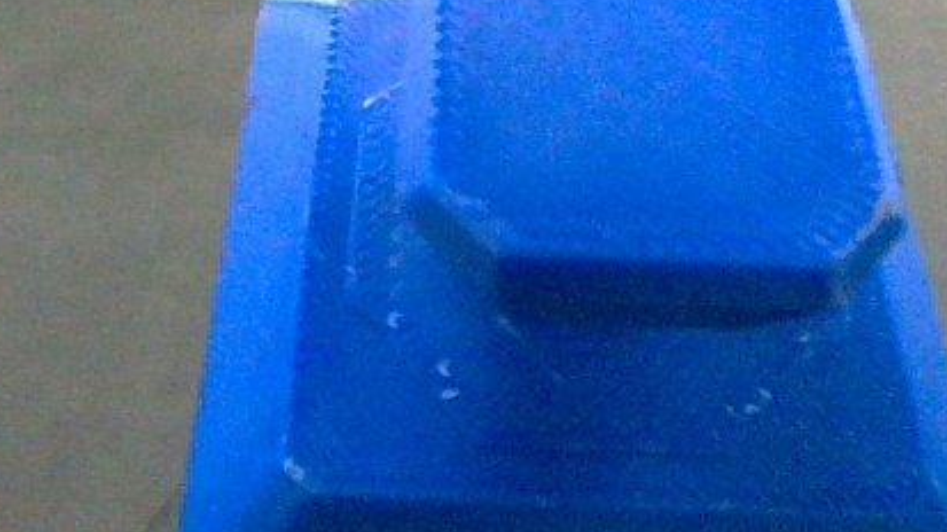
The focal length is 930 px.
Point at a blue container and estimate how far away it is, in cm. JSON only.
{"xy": [505, 356], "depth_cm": 6.1}
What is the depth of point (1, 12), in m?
0.795
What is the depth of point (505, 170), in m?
0.058
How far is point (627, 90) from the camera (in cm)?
6.1
